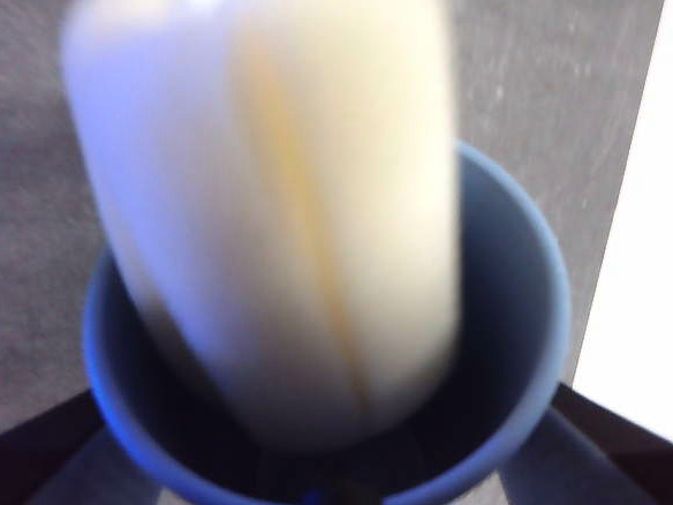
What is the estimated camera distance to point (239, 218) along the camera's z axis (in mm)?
79

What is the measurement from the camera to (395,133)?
0.275ft

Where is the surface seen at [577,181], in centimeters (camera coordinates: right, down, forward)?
(24.9, -7.3, 53.9)

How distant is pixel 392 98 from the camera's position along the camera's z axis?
8.3 cm

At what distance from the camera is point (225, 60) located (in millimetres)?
74

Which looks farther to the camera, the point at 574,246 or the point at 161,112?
the point at 574,246

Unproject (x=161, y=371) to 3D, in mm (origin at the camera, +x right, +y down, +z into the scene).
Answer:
(-32, 22, 97)

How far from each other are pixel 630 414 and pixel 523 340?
0.76 meters

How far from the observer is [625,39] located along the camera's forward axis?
20.60 inches

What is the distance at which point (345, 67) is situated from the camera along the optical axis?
0.08 metres

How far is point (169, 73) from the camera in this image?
0.241 ft

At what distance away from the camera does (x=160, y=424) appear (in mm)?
87

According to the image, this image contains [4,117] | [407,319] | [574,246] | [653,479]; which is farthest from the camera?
[574,246]

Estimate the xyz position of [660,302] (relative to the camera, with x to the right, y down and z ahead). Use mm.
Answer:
(410, 63, 663)

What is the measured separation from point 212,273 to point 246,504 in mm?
34

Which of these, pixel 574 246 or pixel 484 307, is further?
pixel 574 246

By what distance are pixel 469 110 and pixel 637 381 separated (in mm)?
549

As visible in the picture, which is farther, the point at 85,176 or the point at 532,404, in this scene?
the point at 85,176

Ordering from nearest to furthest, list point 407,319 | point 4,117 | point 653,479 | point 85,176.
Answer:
1. point 653,479
2. point 407,319
3. point 4,117
4. point 85,176

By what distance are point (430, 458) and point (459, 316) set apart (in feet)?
0.16

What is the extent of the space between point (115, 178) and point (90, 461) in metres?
0.04

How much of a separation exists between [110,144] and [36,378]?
13.4 cm

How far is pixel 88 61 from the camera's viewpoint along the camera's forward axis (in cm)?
7.8
